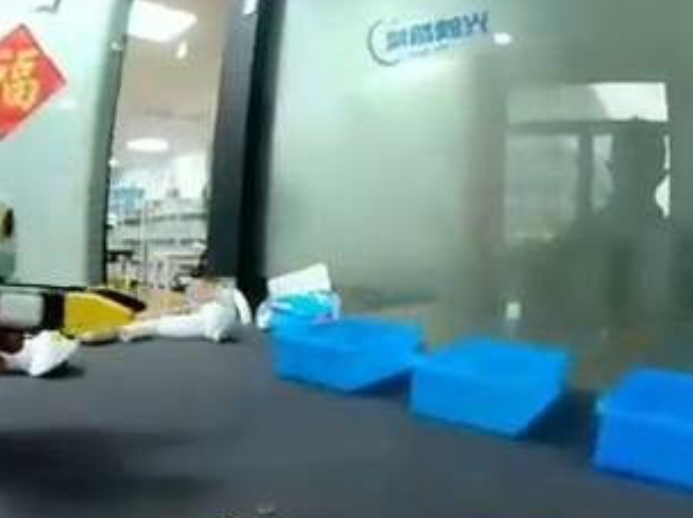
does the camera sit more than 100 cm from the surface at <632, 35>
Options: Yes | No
No
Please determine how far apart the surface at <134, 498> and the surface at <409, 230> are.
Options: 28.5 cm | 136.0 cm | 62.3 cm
62.3 cm
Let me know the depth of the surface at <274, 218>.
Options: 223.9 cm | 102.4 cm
102.4 cm
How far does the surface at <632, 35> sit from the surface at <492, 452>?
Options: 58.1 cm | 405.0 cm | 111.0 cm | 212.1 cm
58.1 cm
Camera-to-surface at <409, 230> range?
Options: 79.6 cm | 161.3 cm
79.6 cm
